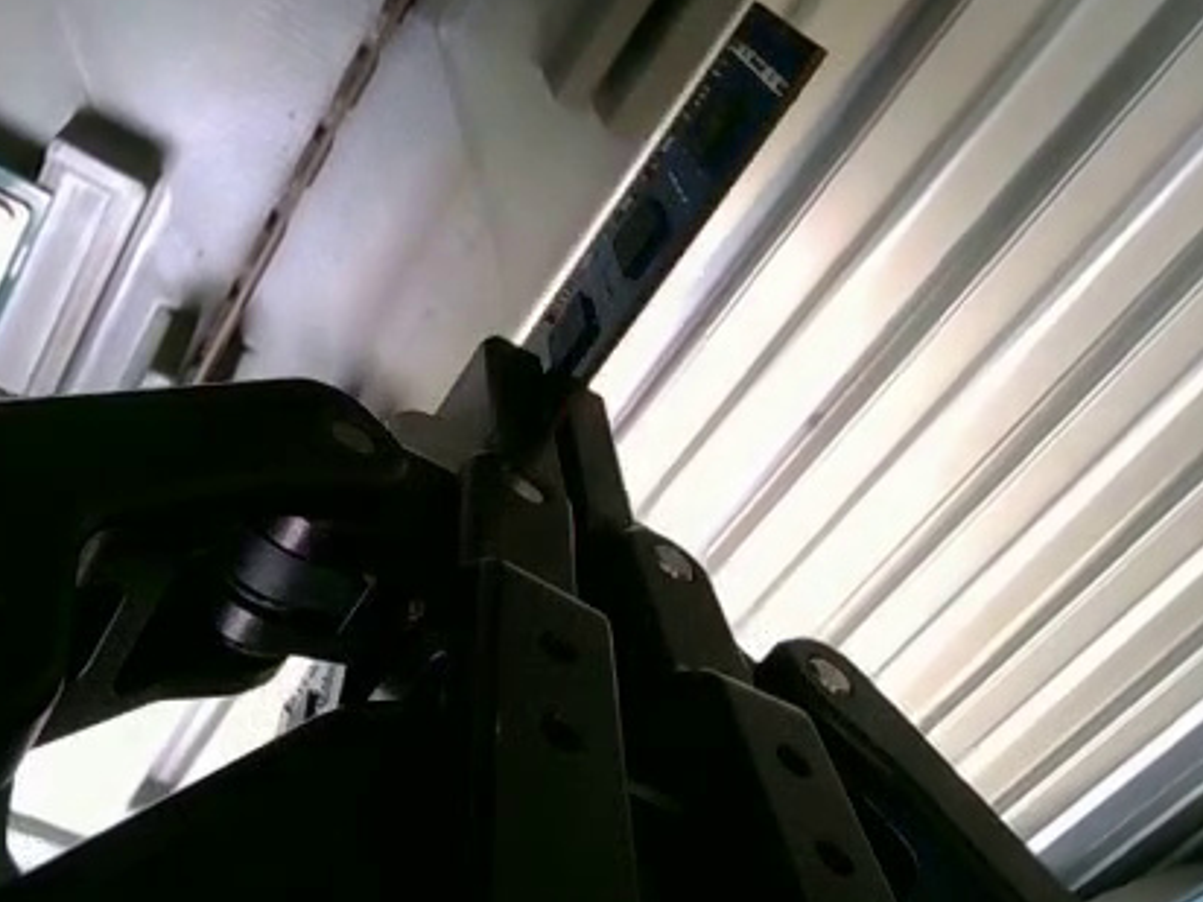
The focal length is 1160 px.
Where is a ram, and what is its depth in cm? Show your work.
Location: (684, 179)
Endpoints: (548, 367), (791, 27)
Size in the image = √((791 − 548)² + (367 − 27)²) = 418 px
Physical size ≈ 5.1 cm
Depth = focal length × physical size ÷ size in the image = 1160 × 5.1 ÷ 418 = 14.2 cm
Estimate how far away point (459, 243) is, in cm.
21.6
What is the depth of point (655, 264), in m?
0.140
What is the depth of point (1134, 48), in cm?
20.6
